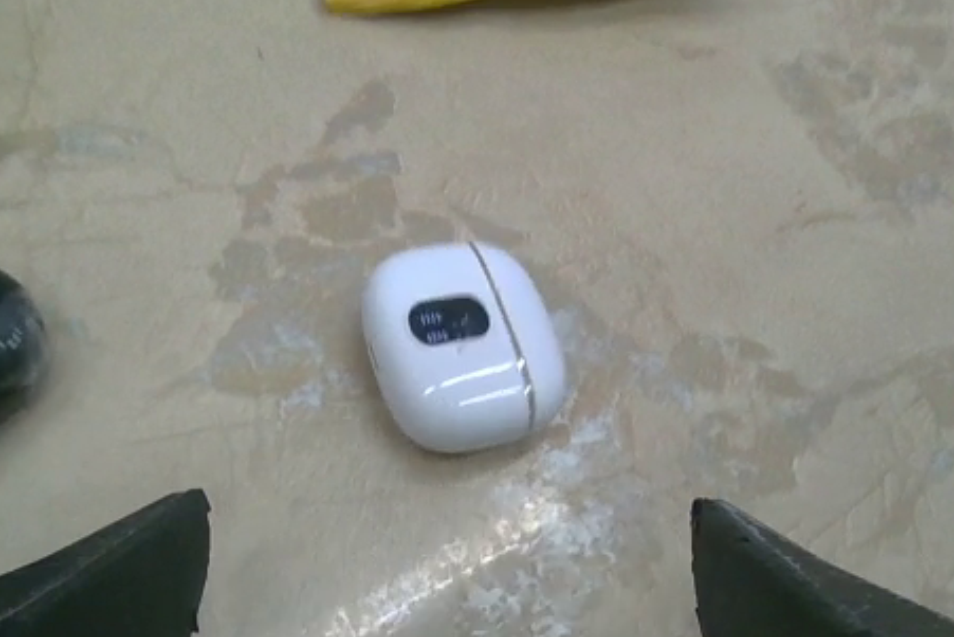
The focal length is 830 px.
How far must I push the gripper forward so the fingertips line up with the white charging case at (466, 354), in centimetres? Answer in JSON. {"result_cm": 5.0}
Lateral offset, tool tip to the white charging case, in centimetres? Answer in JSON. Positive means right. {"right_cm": 0.3}
